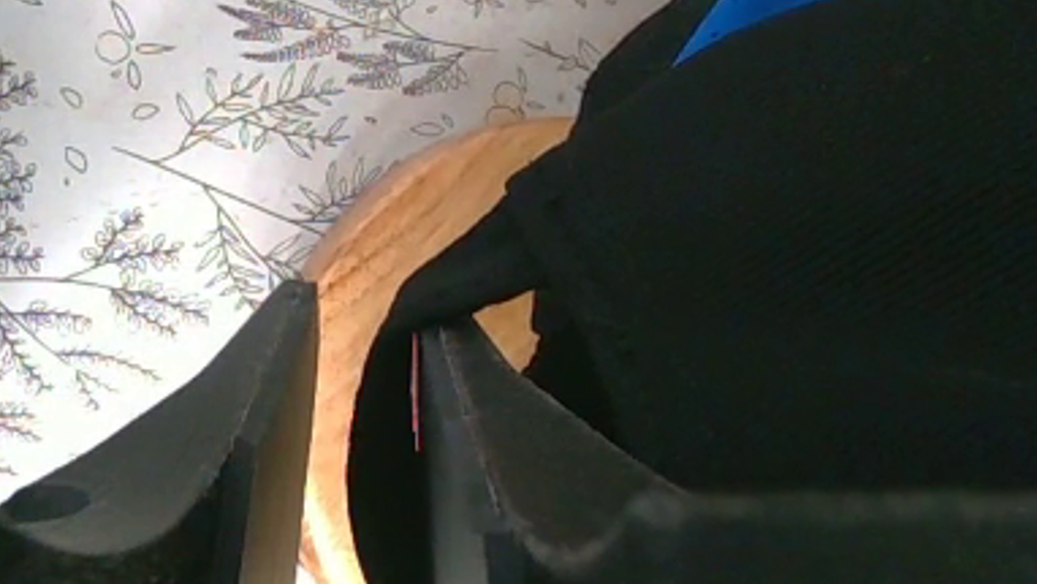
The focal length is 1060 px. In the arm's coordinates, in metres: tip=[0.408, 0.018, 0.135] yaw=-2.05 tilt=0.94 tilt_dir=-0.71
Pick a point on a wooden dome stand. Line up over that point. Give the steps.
Wooden dome stand: at (443, 188)
Spot straight below the gripper: (218, 260)
Gap right in the image ≈ 0.054 m
Gap up in the image ≈ 0.018 m
Image right, in the arm's axes = (cos(yaw), sin(yaw)) = (cos(-2.05), sin(-2.05)) = (-0.461, -0.887)
Image up, in the arm's axes = (-sin(yaw), cos(yaw)) = (0.887, -0.461)
Move = gap right × image right + gap up × image up = 0.054 × (-0.461, -0.887) + 0.018 × (0.887, -0.461) = (-0.009, -0.056) m
Target = tip + move = (0.408, 0.018) + (-0.009, -0.056) = (0.399, -0.038) m
Length of the move = √((-0.009)² + (-0.056)²) = 0.057 m
Lined up to begin with (within 0.02 m)? 0.057 ≥ 0.02, so no
